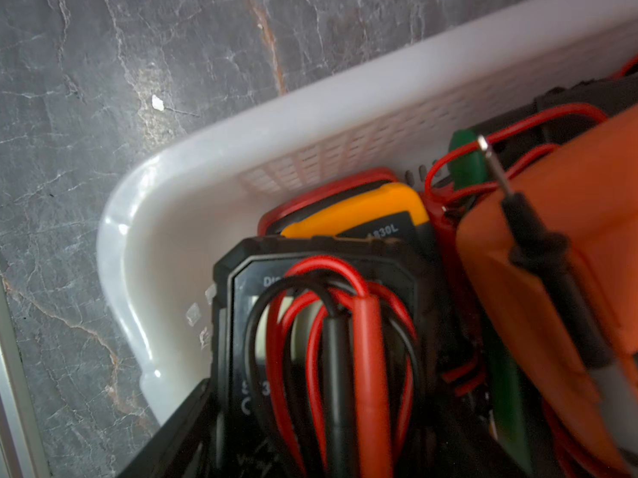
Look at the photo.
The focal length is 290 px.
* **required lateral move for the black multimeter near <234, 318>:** Left
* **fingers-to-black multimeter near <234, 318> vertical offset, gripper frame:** 3.4 centimetres up
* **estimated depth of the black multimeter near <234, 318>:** 7.7 centimetres
